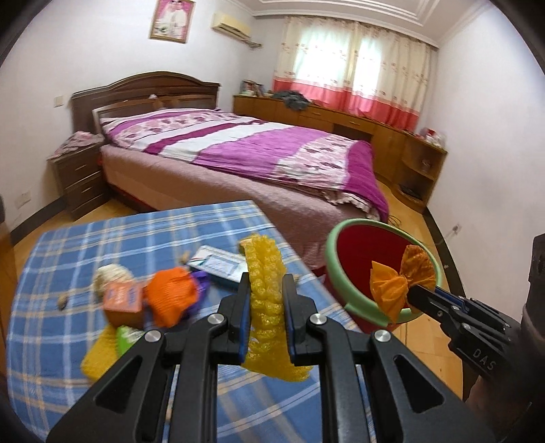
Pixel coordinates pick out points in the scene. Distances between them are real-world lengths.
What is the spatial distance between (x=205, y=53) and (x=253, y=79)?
123.3cm

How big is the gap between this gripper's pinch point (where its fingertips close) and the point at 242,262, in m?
0.18

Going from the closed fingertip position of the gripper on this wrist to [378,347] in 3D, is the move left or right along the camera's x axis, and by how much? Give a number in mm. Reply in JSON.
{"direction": "right", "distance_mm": 39}

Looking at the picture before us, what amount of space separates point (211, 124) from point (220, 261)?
1.83m

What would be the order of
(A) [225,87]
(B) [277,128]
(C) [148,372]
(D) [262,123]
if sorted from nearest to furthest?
(C) [148,372] < (B) [277,128] < (D) [262,123] < (A) [225,87]

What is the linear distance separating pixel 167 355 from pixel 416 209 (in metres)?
2.63

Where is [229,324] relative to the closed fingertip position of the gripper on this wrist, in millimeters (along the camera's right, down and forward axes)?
(-16, 5, -55)

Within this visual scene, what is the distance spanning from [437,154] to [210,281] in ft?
8.52

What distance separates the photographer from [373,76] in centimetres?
227.6

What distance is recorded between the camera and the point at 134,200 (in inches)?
48.47

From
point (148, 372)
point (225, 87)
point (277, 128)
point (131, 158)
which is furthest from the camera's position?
point (225, 87)

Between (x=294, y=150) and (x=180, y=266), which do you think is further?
(x=294, y=150)

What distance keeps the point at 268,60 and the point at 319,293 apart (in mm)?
3866

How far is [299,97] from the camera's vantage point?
2.76 metres

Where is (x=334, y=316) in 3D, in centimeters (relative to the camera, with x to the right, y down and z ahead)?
(9.1, 12.9, 26.6)

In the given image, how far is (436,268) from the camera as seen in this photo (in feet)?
1.01

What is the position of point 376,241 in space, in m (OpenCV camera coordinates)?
(0.249, 0.037, 0.447)

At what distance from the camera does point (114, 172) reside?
116.6 centimetres

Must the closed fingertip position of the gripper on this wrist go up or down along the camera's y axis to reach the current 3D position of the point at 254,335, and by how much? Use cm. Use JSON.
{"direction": "down", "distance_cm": 2.0}

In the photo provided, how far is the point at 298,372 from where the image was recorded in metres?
0.10

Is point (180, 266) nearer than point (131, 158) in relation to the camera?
Yes

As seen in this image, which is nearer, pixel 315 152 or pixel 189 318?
pixel 189 318

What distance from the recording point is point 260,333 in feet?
0.31

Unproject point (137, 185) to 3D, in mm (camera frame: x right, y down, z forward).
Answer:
(-832, -248, 1106)

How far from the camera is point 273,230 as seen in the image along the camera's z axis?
423mm

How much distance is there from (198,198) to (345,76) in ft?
9.85

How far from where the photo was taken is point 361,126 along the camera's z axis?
8.223 ft
